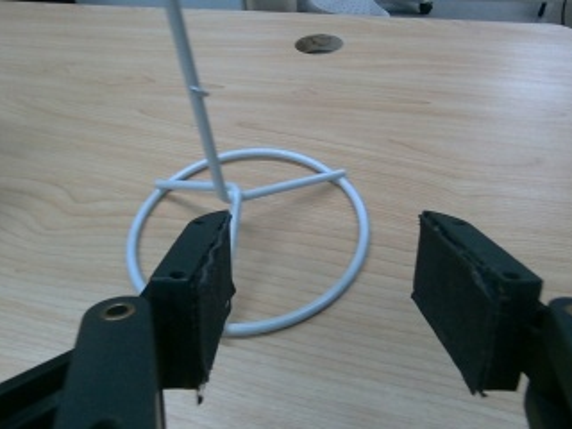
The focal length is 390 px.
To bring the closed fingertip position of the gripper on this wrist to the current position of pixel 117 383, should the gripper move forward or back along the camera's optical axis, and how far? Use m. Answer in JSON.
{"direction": "back", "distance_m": 0.060}

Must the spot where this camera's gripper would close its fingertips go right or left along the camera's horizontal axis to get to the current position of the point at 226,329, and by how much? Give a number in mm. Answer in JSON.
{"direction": "left", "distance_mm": 37}

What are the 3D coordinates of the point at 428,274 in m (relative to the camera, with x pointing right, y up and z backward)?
(0.035, -0.015, -0.095)

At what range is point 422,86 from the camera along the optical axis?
0.321 meters

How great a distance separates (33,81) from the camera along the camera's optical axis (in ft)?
1.254

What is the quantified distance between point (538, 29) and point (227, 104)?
1.064ft

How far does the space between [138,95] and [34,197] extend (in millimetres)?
134

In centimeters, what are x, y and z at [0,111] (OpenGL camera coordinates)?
(-25.1, 9.1, -34.3)

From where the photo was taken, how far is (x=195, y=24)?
45.9cm

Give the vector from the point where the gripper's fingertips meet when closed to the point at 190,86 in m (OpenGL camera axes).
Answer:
(-0.048, 0.058, -0.044)

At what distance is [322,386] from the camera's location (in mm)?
159

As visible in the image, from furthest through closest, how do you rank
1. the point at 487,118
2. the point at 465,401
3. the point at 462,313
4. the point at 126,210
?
the point at 487,118 → the point at 126,210 → the point at 465,401 → the point at 462,313

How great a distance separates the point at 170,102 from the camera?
33.3 cm

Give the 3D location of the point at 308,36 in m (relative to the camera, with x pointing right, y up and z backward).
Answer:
(0.024, 0.188, -0.409)

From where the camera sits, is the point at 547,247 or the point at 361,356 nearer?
the point at 361,356

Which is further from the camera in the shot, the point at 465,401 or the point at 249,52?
the point at 249,52

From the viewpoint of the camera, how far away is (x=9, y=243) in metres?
0.229

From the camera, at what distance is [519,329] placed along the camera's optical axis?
70mm

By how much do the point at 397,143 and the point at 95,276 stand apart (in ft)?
0.678

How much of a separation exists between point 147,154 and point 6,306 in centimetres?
13.0

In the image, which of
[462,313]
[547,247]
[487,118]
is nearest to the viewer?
[462,313]

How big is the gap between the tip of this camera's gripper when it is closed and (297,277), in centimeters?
9.0

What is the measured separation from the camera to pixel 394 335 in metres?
0.172

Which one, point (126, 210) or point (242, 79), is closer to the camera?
point (126, 210)

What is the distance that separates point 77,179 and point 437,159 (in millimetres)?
243

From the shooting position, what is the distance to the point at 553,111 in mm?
284

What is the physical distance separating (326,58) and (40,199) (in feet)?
0.885
